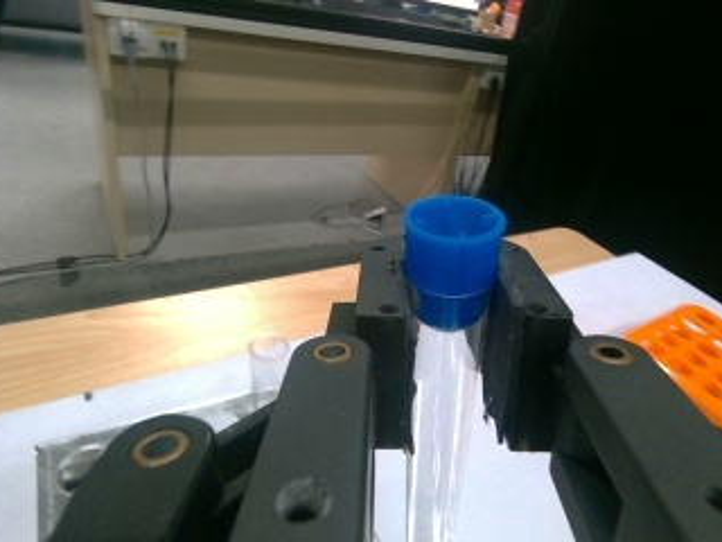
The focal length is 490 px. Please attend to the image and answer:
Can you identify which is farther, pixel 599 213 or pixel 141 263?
pixel 141 263

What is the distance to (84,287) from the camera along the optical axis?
1.418 metres

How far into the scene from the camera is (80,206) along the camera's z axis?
176.7 centimetres

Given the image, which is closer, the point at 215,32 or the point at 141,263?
the point at 215,32

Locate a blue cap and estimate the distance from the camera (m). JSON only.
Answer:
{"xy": [454, 263], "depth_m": 0.088}

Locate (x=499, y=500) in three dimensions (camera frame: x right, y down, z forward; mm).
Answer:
(81, 133, 279)

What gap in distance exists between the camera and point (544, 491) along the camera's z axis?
0.947 ft

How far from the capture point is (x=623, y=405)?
58mm

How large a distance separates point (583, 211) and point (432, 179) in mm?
693

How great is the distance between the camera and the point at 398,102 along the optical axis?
1.667m

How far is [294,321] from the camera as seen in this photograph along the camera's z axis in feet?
1.345

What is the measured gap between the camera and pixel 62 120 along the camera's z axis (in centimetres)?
239.2

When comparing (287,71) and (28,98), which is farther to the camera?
(28,98)

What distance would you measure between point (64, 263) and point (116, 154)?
0.378 m

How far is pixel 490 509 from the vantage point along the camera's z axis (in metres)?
0.273

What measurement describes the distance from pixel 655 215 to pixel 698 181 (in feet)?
0.418

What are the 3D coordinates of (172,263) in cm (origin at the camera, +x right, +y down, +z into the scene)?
(-59.0, -2.5, 157.7)

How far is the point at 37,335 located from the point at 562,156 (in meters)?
1.361
